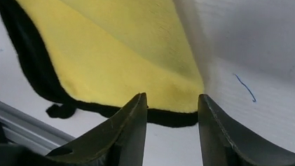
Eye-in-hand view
[INFO] the towel seen at (106, 14) offset left or right of the jaws: 3.9 centimeters to the left.
[INFO] the towel seen at (106, 14) depth along approach from the gripper tips: 4.7 centimeters.
